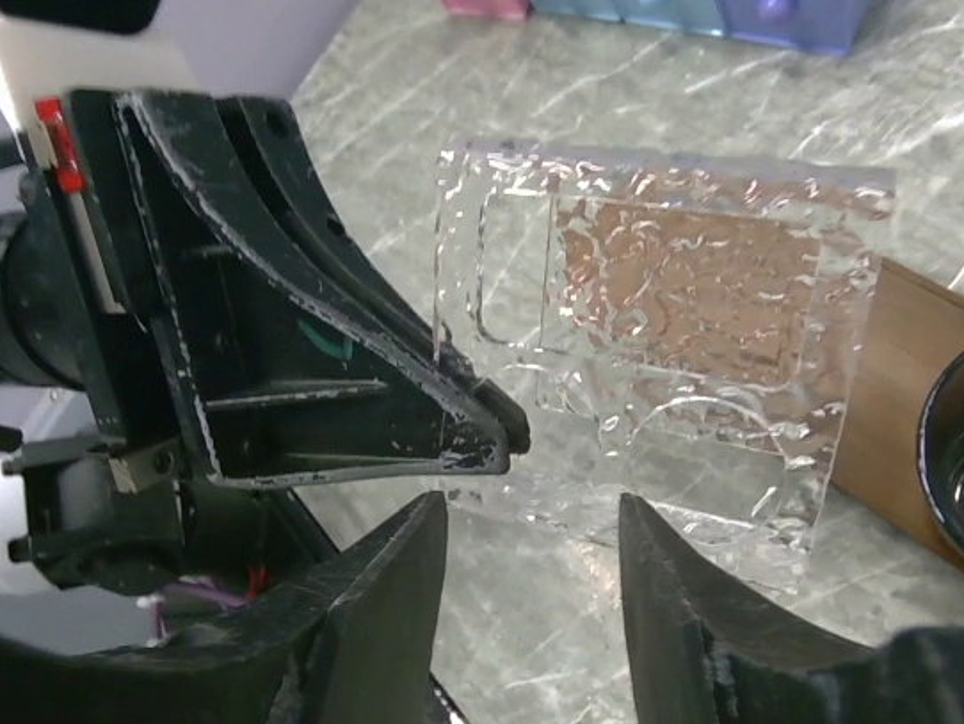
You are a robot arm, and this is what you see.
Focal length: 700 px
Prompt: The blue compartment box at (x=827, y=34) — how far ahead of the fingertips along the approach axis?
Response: 31.9 cm

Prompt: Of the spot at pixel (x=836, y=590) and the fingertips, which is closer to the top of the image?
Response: the fingertips

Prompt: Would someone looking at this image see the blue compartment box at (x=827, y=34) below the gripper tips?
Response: no

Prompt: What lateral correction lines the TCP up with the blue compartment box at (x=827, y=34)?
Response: right: 15.0 cm

